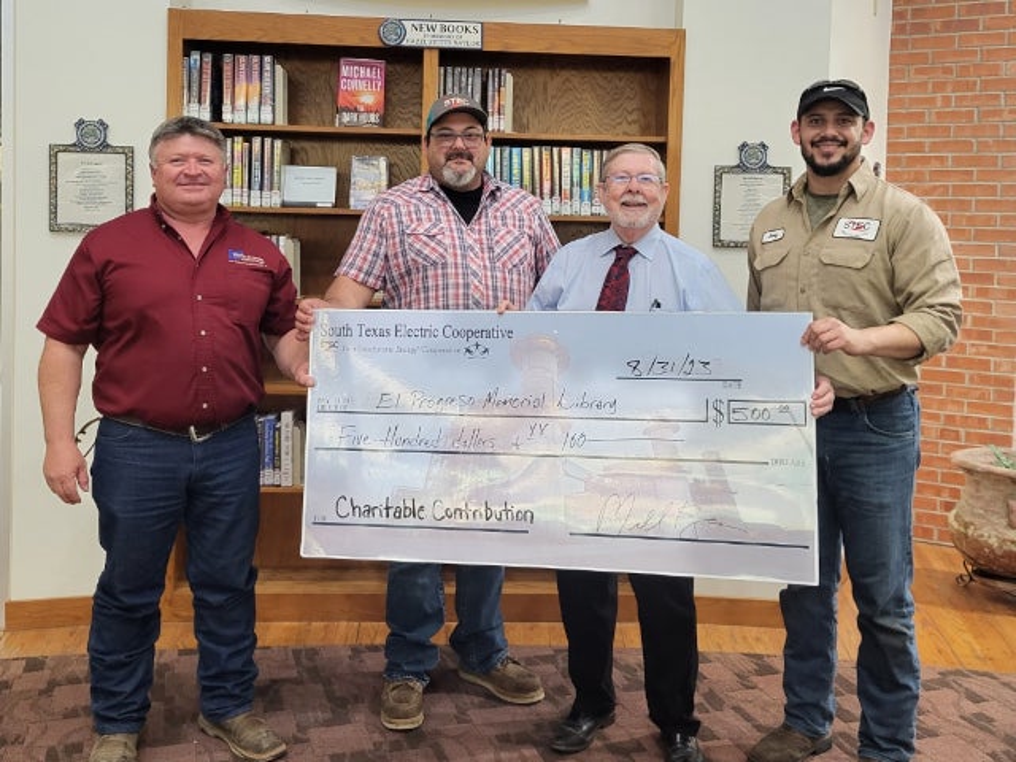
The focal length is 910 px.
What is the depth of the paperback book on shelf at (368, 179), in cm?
355.5
